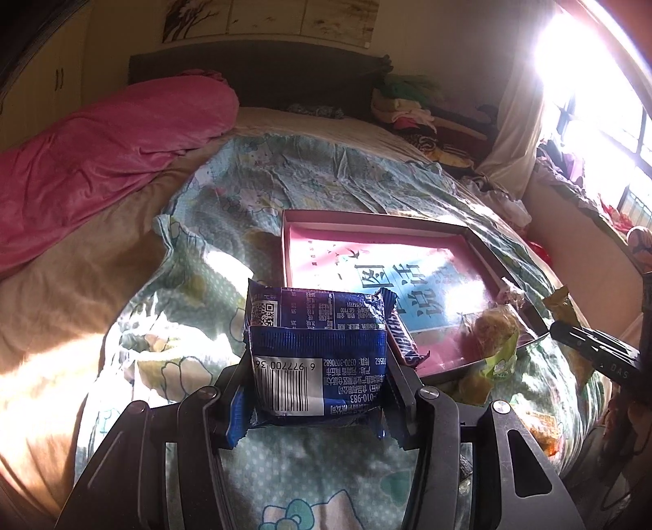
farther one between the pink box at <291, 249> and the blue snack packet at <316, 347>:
the pink box
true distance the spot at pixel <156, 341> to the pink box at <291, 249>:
17.3 cm
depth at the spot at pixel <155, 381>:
14.7 cm
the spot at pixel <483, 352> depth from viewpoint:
20.4 cm
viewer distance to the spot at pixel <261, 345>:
8.7 cm
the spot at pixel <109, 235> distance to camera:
26.3 cm
